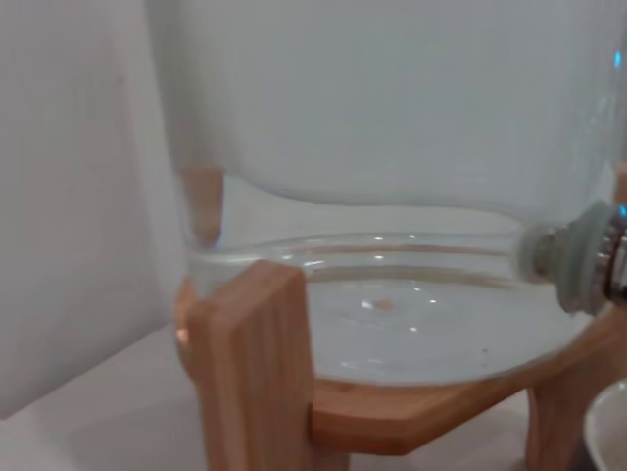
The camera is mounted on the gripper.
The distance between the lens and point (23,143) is 32.5cm.
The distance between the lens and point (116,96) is 36.6cm.
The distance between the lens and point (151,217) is 40.7cm.
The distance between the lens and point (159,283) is 42.4cm.
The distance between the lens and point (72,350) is 37.9cm.
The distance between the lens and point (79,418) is 33.8cm.
